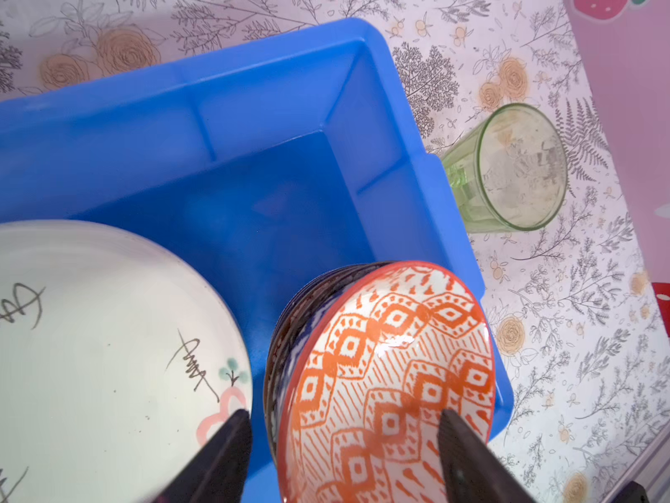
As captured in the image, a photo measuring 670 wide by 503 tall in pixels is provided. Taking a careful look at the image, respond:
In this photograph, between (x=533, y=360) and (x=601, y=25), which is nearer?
(x=533, y=360)

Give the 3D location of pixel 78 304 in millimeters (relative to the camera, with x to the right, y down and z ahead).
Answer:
(-150, 29, 170)

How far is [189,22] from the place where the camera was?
0.748 feet

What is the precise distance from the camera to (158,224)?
0.685ft

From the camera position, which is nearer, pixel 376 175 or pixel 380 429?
pixel 380 429

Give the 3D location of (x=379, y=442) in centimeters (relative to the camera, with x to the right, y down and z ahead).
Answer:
(2.5, 10.1, 15.4)

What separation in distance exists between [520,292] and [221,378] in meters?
0.307

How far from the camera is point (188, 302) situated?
17.8cm

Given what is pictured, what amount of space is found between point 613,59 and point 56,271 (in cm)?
61.7

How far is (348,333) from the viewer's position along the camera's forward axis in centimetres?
15.5

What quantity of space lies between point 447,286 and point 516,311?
0.227m

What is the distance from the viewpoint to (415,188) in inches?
6.57

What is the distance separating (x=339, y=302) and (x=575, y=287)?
37.0 cm

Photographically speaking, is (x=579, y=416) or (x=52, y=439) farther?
(x=579, y=416)

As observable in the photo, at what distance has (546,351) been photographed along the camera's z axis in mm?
310

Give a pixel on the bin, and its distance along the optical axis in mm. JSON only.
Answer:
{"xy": [261, 87], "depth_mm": 157}

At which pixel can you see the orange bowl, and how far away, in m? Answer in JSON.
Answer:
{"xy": [390, 370], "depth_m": 0.168}

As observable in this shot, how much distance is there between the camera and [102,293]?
0.172 m

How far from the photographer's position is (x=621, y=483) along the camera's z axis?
33.3 centimetres
